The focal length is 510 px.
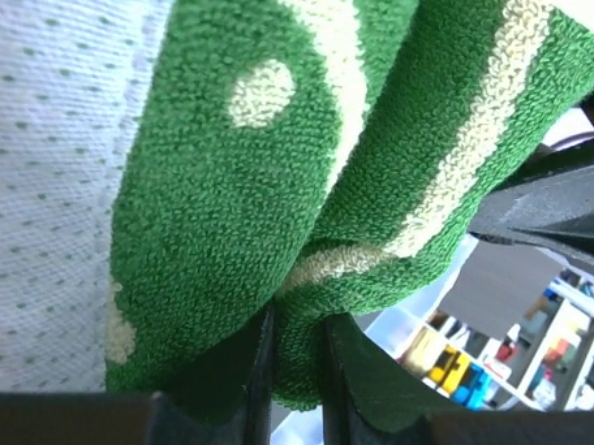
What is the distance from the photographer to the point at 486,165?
10.4cm

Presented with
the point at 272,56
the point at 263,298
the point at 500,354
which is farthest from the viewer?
the point at 500,354

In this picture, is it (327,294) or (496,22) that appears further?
(327,294)

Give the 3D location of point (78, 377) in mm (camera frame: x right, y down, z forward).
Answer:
(-36, 26, 84)

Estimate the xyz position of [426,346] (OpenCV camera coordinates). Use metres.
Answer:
(1.126, 1.080, 4.377)

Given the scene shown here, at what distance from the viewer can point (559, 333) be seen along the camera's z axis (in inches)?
166.87

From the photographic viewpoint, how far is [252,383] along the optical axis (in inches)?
3.22

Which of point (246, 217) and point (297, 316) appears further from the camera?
point (297, 316)

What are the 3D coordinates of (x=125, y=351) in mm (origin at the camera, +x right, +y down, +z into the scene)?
(-31, 24, 93)

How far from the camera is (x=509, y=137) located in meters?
0.100

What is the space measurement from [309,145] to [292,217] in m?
0.015

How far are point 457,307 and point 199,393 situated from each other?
2.817 metres

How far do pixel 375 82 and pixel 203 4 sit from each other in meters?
0.035

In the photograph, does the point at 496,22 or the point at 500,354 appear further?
the point at 500,354

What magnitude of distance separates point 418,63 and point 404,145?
0.051ft

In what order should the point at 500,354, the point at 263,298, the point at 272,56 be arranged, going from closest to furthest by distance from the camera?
1. the point at 272,56
2. the point at 263,298
3. the point at 500,354

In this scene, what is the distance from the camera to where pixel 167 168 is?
0.257 ft

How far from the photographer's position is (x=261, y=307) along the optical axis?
0.117m

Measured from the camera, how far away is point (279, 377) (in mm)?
127

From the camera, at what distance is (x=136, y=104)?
6.9cm

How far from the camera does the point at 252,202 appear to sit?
0.089 meters

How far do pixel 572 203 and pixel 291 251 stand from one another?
0.238 feet
